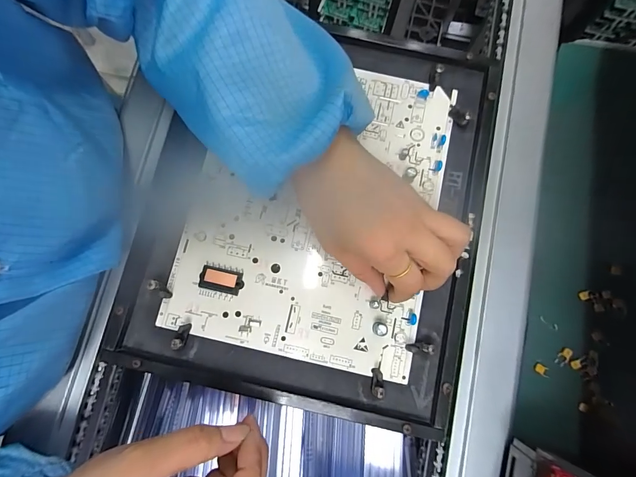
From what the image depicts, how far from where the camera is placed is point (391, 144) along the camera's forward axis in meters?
0.308

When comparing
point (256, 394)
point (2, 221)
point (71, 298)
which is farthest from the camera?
point (256, 394)

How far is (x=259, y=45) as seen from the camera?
20.5 centimetres

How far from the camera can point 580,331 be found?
10.94 inches

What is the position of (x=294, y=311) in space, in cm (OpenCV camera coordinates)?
(-2.0, 6.0, 28.2)

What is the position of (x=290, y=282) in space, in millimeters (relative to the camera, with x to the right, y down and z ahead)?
(-23, 37, 286)

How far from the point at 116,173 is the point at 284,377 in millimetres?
204

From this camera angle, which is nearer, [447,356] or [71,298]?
[71,298]

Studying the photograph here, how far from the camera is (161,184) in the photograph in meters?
0.308

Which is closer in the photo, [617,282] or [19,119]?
[19,119]

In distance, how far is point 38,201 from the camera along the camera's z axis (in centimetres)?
19.8

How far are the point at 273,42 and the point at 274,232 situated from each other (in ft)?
0.465

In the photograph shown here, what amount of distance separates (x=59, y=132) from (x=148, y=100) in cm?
11.5

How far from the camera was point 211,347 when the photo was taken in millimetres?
277

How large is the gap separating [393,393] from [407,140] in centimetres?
21.5

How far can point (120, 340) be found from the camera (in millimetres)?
272

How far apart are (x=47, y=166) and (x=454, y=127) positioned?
0.309m

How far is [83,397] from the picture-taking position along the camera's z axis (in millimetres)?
269

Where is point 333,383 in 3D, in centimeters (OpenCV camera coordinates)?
(1.2, 11.5, 27.3)

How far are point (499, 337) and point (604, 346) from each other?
0.269 ft

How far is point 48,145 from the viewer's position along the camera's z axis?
0.670 feet

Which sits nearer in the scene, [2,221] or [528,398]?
[2,221]

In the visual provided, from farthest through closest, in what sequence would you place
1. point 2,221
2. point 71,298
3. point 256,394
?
point 256,394
point 71,298
point 2,221
